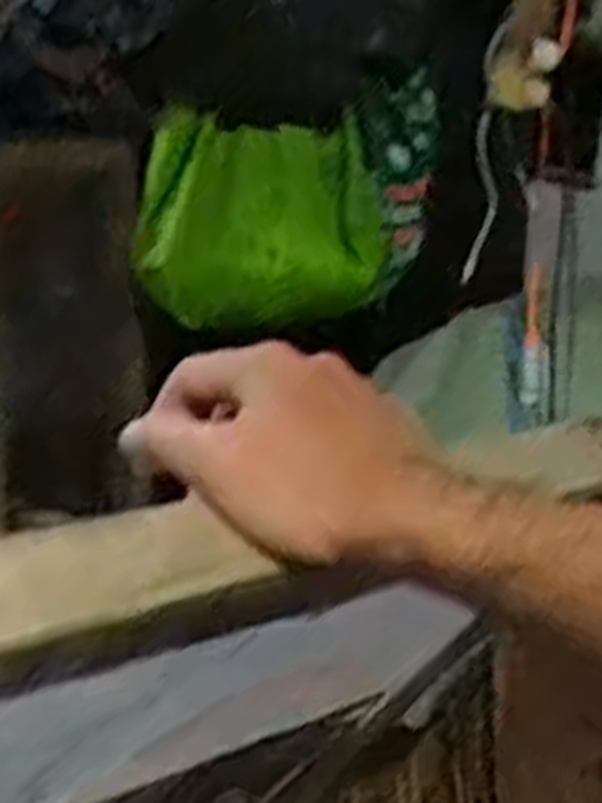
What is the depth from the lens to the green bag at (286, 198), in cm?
159.9
